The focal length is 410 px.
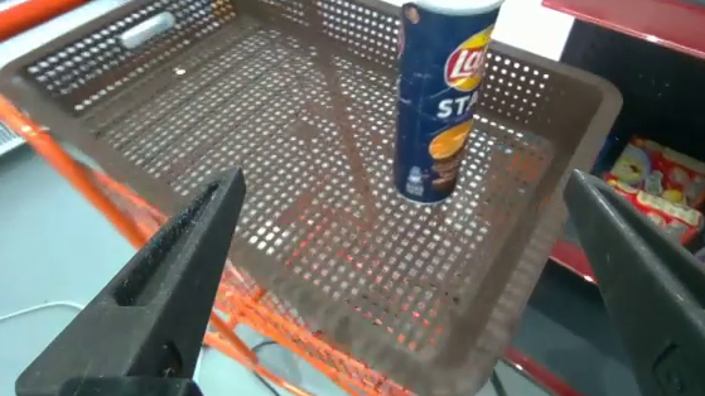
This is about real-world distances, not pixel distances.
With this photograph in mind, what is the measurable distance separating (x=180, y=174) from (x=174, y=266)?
14.76 inches

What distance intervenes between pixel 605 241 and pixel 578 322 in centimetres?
104.8

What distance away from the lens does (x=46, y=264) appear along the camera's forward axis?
1.223 meters

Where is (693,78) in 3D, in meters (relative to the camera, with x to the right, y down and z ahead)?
(0.500, -0.175, 0.591)

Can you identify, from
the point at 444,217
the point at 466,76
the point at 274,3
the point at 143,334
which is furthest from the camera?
the point at 274,3

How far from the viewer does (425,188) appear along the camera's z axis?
37.7 cm

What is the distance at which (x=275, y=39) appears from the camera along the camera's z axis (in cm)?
56.0

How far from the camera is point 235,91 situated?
50.7cm

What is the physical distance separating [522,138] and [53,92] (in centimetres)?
50.0

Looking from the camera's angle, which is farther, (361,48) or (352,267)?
(361,48)

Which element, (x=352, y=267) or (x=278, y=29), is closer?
(x=352, y=267)

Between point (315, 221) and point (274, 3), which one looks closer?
point (315, 221)

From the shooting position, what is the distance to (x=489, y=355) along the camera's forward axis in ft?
0.813

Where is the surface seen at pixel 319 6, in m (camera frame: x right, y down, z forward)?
(-0.038, -0.236, 0.526)

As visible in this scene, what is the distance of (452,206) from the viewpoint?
1.296 ft

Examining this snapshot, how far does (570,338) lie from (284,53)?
0.909 m

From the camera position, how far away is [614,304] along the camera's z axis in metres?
0.100

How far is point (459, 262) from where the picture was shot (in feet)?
1.182

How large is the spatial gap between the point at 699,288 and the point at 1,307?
1.490 meters

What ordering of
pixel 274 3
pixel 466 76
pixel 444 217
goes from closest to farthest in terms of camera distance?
pixel 466 76, pixel 444 217, pixel 274 3

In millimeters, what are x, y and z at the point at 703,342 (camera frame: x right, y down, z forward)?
(63, 26, 71)

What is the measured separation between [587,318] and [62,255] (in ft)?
4.677

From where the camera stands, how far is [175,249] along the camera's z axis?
100mm
